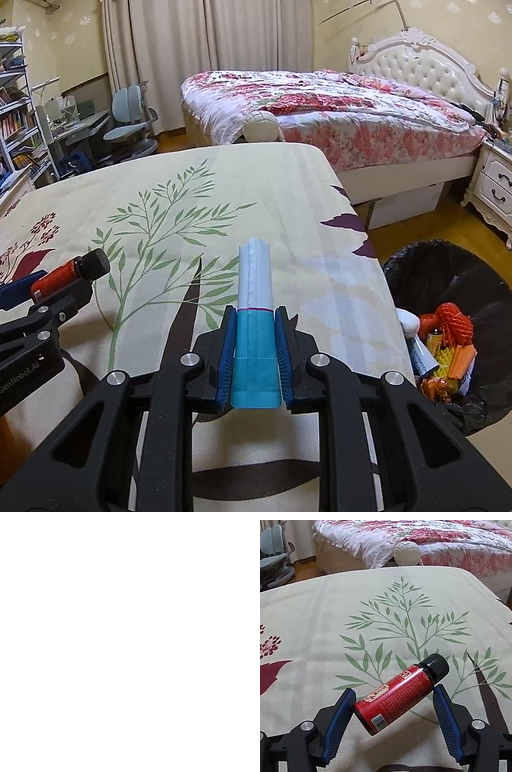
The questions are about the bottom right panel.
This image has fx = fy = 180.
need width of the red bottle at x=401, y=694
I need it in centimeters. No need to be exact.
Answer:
2 centimeters
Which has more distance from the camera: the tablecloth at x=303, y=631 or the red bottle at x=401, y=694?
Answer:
The tablecloth
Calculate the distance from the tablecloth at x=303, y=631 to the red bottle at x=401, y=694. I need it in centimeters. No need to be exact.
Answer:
18 centimeters
